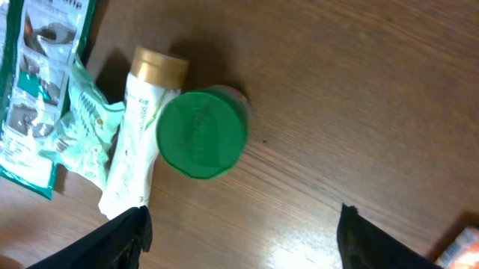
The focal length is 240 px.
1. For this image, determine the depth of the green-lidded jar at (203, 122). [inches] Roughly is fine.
Along the camera's viewing axis, the green-lidded jar at (203, 122) is 7 in out.
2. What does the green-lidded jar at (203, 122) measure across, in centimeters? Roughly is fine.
The breadth of the green-lidded jar at (203, 122) is about 7 cm.
